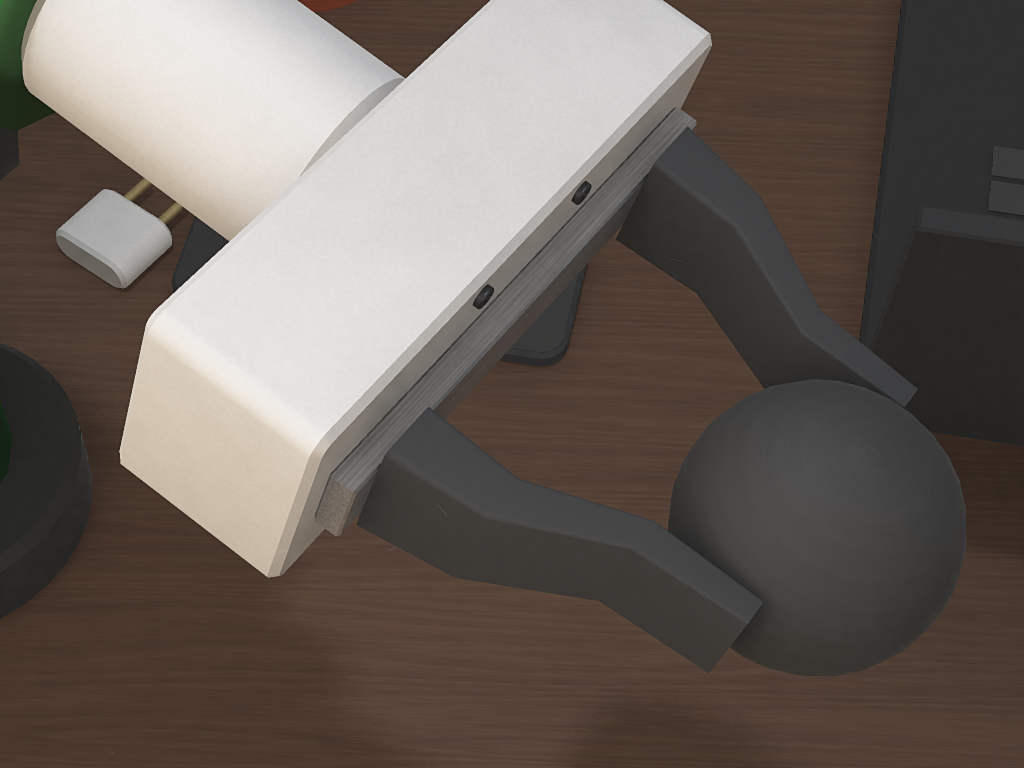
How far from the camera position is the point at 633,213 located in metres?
0.452

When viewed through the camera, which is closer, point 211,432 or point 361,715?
point 211,432

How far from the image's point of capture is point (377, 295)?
0.389 meters

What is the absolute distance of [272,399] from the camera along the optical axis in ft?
1.222

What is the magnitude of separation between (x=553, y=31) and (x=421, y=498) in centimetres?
10.3

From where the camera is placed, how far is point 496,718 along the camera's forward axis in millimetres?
764

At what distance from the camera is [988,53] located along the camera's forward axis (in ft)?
3.062

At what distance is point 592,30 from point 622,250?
45.0cm

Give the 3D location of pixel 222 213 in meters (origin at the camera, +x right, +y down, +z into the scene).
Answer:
(-0.056, -0.033, 0.423)

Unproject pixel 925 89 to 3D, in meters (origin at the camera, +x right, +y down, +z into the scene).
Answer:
(0.175, -0.124, 0.921)

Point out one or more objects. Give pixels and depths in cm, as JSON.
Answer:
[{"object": "ball", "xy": [825, 523], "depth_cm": 39.1}]

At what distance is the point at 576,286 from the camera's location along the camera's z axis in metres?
0.865

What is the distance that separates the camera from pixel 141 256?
34.11 inches

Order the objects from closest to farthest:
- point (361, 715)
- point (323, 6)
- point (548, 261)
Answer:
point (548, 261) < point (361, 715) < point (323, 6)

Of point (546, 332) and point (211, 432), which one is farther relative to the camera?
point (546, 332)

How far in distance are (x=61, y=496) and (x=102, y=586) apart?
0.129 feet

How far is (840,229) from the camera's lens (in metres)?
0.892

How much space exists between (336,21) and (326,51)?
1.799 ft
